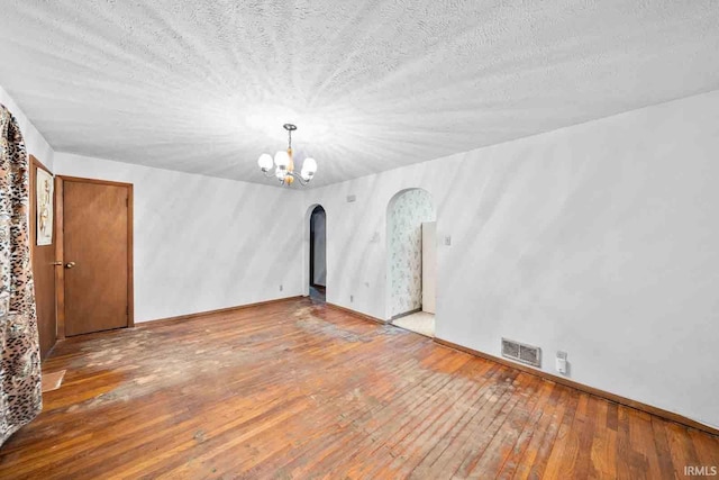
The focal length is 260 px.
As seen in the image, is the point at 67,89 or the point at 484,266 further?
the point at 484,266

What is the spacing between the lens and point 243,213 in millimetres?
4941

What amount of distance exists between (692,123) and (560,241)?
1.19 meters

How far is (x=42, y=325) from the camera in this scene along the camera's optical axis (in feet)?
8.88

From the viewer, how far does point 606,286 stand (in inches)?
89.3

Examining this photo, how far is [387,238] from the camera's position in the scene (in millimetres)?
4156

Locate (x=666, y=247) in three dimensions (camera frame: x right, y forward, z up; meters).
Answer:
(2.40, 2.02, -0.06)

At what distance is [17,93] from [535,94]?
152 inches

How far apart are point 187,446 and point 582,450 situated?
260 cm

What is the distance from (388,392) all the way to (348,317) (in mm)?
2230

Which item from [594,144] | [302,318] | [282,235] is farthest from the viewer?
[282,235]

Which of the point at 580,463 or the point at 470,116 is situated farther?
the point at 470,116

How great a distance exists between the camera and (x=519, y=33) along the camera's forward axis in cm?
134

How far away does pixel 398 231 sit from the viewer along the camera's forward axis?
4.39m

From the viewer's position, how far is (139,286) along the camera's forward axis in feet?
12.9

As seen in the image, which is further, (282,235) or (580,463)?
(282,235)

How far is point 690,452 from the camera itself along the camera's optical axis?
1685 millimetres

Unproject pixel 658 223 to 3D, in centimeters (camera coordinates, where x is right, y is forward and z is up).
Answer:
(237, 204, 13)

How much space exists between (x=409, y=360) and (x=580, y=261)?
6.44ft

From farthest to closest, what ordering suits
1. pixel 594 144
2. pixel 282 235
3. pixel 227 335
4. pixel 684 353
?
pixel 282 235, pixel 227 335, pixel 594 144, pixel 684 353

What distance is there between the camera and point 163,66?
1588 mm

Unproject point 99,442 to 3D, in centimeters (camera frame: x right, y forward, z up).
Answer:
(-173, 172, -134)

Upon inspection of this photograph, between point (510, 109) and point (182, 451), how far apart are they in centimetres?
346
